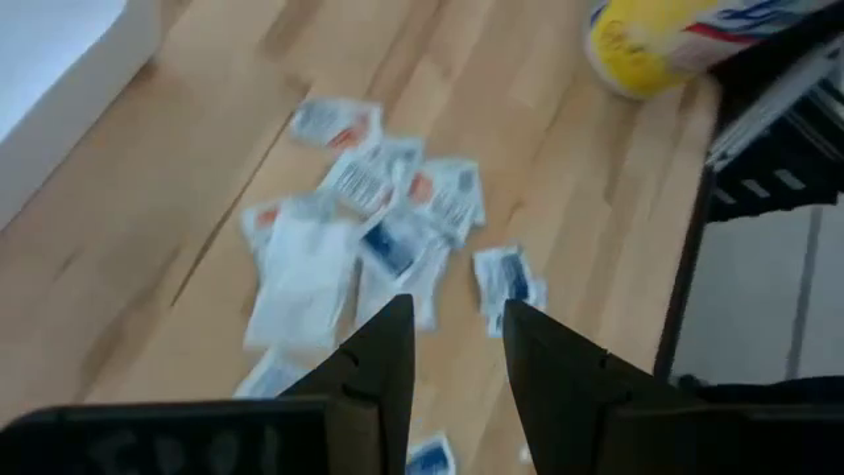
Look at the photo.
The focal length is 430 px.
**Alignment to the thin white packet at column 273, row 375, two components please: lateral and vertical. Round it.**
left by 4 inches, down by 4 inches

**Please state the horizontal and vertical adjustment that aligns the gripper's axis with the blue-striped packet at column 431, row 457. Round it.**
left by 0 inches, down by 7 inches

